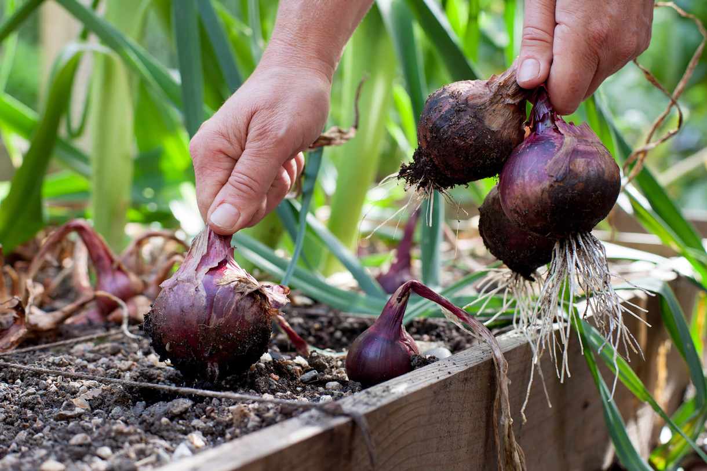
Input: The onion bulb at pixel x=214, y=313 width? In inches, please. Roughly is fine.
Output: 4 in
Input: Find the distance between the onion bulb at pixel x=214, y=313 and the camera. In inches, please. Roughly is fine.
Output: 26 in
